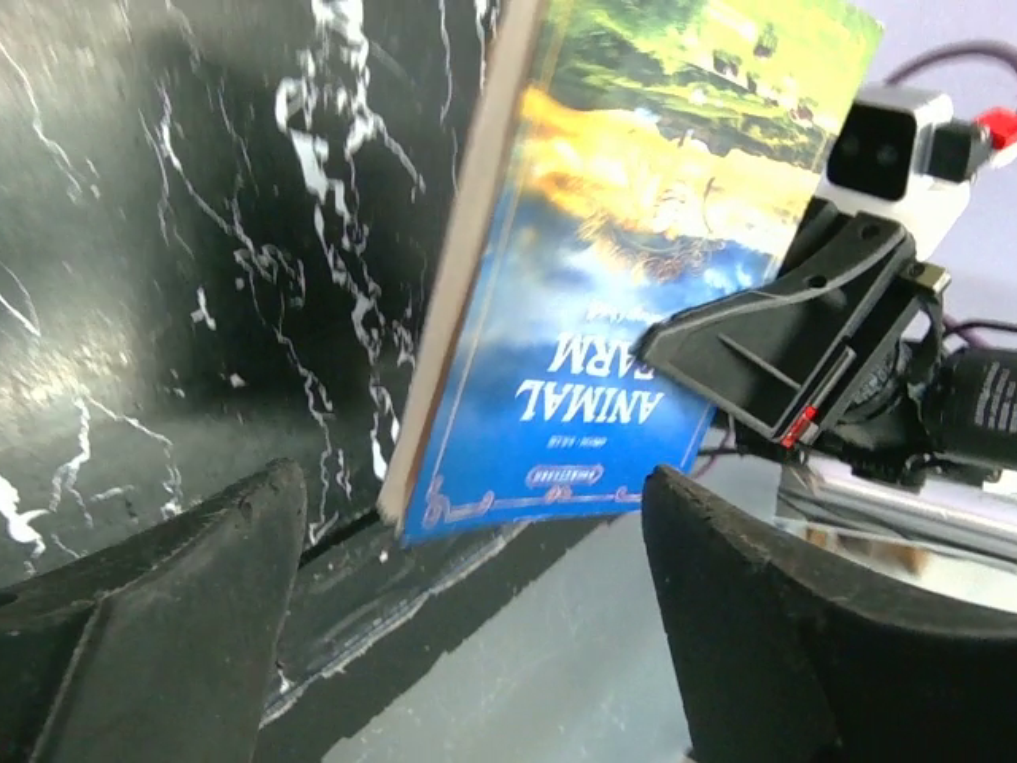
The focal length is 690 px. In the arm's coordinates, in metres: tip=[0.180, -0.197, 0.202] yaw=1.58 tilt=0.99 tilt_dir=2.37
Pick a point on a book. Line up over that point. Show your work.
Book: at (665, 107)
Where the gripper would land: (136, 356)
Offset right in the image ≈ 0.110 m
Offset up in the image ≈ 0.088 m
Image right, in the arm's axes = (cos(yaw), sin(yaw)) = (cos(1.58), sin(1.58)) = (-0.009, 1.000)
Image up, in the arm's axes = (-sin(yaw), cos(yaw)) = (-1.000, -0.009)
Move = offset right × image right + offset up × image up = 0.110 × (-0.009, 1.000) + 0.088 × (-1.000, -0.009) = (-0.089, 0.109) m
Target = tip + move = (0.180, -0.197) + (-0.089, 0.109) = (0.091, -0.088) m
Length of the move = √((-0.089)² + 0.109²) = 0.141 m
Already lined up (within 0.02 m)? 0.141 ≥ 0.02, so no
